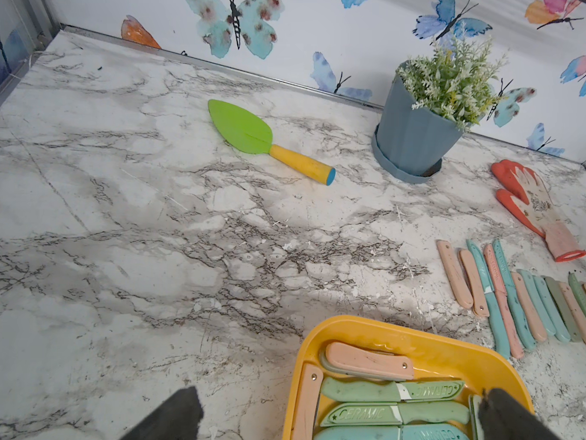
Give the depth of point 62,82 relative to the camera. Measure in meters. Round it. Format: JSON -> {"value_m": 0.43}
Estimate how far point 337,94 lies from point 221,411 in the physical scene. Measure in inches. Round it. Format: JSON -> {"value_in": 21}
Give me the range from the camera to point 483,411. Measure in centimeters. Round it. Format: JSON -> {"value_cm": 8}
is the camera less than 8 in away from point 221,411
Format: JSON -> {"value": false}
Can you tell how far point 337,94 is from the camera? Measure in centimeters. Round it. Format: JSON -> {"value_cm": 59}
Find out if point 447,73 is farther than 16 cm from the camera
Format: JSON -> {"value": true}
